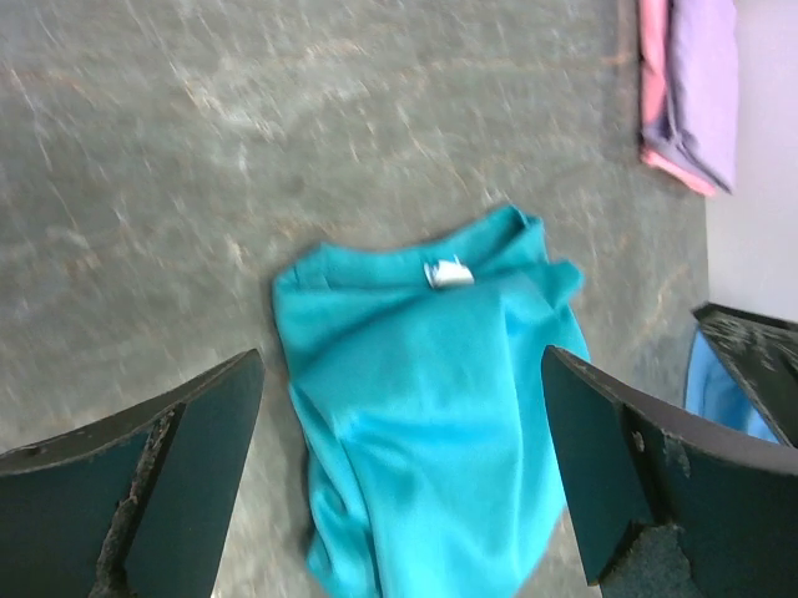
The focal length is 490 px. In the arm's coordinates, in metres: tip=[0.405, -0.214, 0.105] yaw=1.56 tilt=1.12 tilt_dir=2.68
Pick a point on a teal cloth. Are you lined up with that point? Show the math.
Teal cloth: at (437, 486)
Going straight down, the gripper lands at: (260, 353)
Error right in the picture: about 0.073 m
Error up in the picture: about -0.065 m
Picture right, in the arm's axes = (cos(yaw), sin(yaw)) = (cos(1.56), sin(1.56)) = (0.011, 1.000)
Picture up, in the arm's axes = (-sin(yaw), cos(yaw)) = (-1.000, 0.011)
Move = error right * picture right + error up * picture up = 0.073 * (0.011, 1.000) + (-0.065) * (-1.000, 0.011) = (0.066, 0.072) m
Target = tip + move = (0.405, -0.214) + (0.066, 0.072) = (0.471, -0.142) m
Length of the move = sqrt(0.066^2 + 0.072^2) = 0.098 m
Lined up (within 0.02 m)? 0.098 >= 0.02, so no
